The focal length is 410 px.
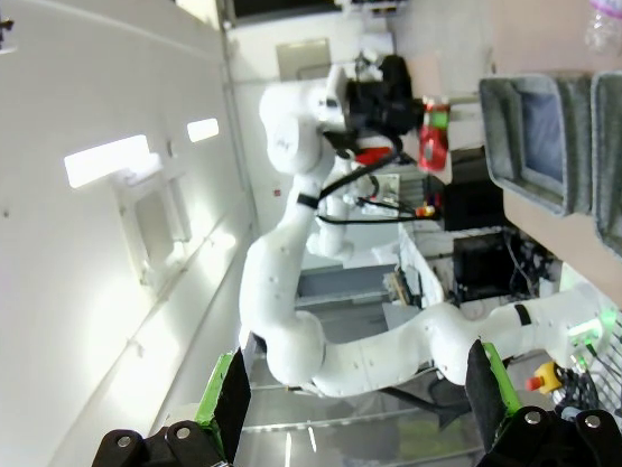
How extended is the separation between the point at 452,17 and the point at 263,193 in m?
3.684

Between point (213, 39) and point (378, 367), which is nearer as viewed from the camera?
point (378, 367)

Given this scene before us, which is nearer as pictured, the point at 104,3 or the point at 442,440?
the point at 104,3

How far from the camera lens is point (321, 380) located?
0.780 metres

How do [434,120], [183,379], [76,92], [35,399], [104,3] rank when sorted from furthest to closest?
1. [183,379]
2. [104,3]
3. [76,92]
4. [35,399]
5. [434,120]

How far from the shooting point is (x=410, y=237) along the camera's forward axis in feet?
8.828

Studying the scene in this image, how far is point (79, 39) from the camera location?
6.844 feet

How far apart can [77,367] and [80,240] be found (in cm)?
68.8

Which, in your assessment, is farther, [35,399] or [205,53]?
[205,53]

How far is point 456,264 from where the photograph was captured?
2.702 metres

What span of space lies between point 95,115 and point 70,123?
30.4cm

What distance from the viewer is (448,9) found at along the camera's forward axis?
309.1 cm

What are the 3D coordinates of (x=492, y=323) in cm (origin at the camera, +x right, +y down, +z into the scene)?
(36.5, 17.9, 76.3)

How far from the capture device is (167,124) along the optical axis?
3.397 meters

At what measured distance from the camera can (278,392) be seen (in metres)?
4.105

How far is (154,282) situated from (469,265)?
2.177 metres

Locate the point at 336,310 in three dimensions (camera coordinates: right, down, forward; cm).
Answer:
(32.8, 99.1, 523.5)

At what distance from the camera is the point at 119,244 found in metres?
2.404

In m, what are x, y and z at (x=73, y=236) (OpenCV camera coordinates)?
(-1.271, 0.009, 1.958)

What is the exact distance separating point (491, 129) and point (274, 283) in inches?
20.68

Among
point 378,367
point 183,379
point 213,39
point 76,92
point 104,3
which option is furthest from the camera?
point 213,39

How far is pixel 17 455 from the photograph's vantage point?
1.191m

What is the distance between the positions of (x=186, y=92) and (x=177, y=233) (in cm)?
166.5
